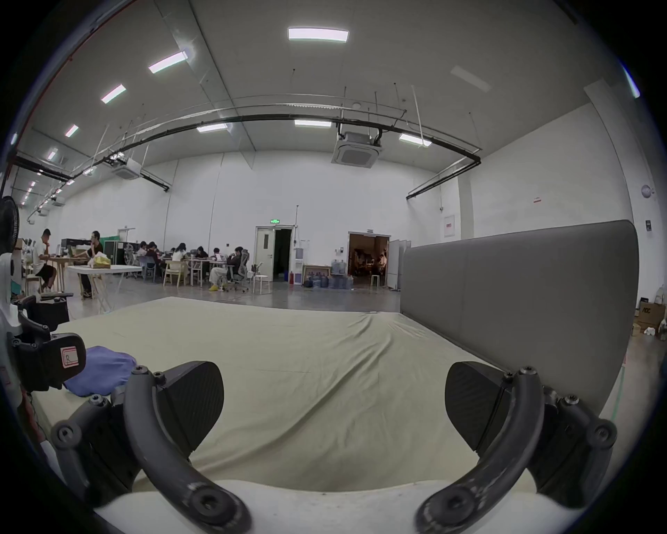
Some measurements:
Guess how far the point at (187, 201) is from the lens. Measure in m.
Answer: 6.53
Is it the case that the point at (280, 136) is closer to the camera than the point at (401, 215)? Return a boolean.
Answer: True
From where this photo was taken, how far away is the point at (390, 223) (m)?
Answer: 7.37
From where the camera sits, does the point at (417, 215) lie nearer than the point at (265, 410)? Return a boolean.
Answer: False
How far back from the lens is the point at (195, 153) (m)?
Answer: 6.29
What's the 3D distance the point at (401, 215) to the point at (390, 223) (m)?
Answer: 0.60
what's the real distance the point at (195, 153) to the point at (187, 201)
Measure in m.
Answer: 2.18
